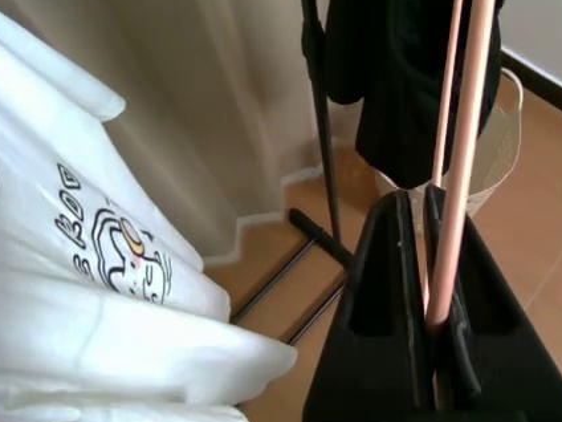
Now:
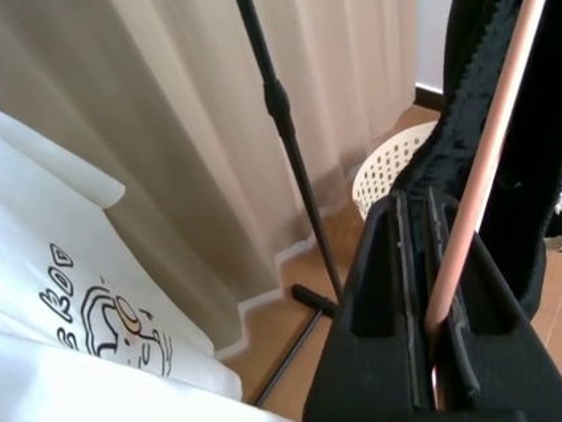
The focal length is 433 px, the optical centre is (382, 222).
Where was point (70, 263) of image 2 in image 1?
[78, 185]
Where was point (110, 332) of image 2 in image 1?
[118, 256]
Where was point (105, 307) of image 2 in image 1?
[112, 230]
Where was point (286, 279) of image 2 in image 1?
[288, 202]
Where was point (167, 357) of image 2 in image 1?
[167, 278]
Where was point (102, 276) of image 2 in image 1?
[107, 197]
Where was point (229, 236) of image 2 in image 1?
[238, 154]
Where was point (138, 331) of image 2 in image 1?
[142, 253]
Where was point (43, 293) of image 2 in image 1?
[57, 220]
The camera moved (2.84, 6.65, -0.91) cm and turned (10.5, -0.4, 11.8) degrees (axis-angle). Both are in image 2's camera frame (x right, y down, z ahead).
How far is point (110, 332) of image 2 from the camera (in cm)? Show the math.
Same point in image 1: (118, 256)
Lens distortion: small
Corrected for the turn = (118, 256) rotated by (-10.5, 0.4, -11.8) degrees = (132, 393)
Disparity in y = 393 − 332 = 61 px
Pixels from centre = 393 − 222 = 171 px
Depth = (focal length × move down − pixels from centre × move ahead) / disparity = (433 × 6.65 − 171 × (-0.91)) / 61 = (2879.45 − (-155.61)) / 61 = 3035.06 / 61 = 49.8 cm
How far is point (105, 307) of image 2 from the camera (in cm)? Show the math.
Same point in image 1: (112, 230)
Lens distortion: small
Corrected for the turn = (112, 230) rotated by (-10.5, 0.4, -11.8) degrees = (123, 367)
Disparity in y = 367 − 307 = 60 px
Pixels from centre = 367 − 222 = 145 px
Depth = (focal length × move down − pixels from centre × move ahead) / disparity = (433 × 6.65 − 145 × (-0.91)) / 60 = (2879.45 − (-131.95)) / 60 = 3011.4 / 60 = 50.2 cm
